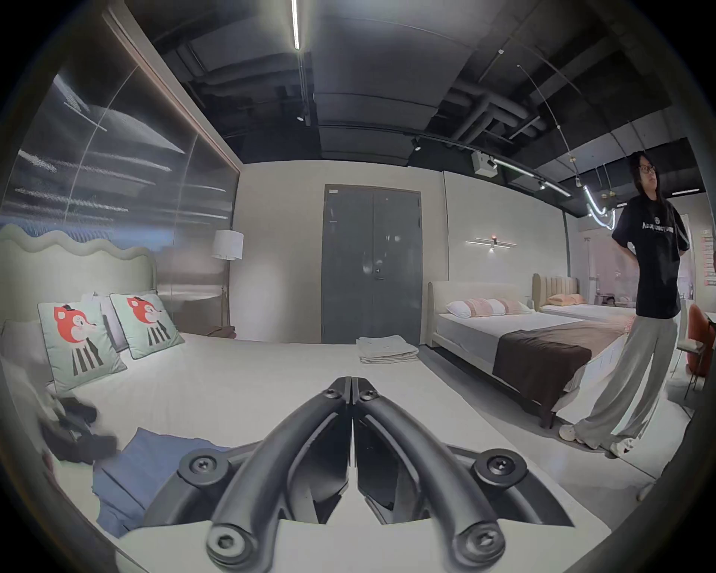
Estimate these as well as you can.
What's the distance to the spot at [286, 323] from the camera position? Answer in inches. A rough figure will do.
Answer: 111 inches
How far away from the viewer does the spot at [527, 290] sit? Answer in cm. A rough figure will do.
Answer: 317 centimetres
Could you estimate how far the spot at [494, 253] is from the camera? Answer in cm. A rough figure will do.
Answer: 309 centimetres
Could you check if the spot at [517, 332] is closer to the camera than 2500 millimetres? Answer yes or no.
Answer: Yes
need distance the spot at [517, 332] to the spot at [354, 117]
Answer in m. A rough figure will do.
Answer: 2.76 metres
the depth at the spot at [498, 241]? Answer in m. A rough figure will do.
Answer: 3.09 metres
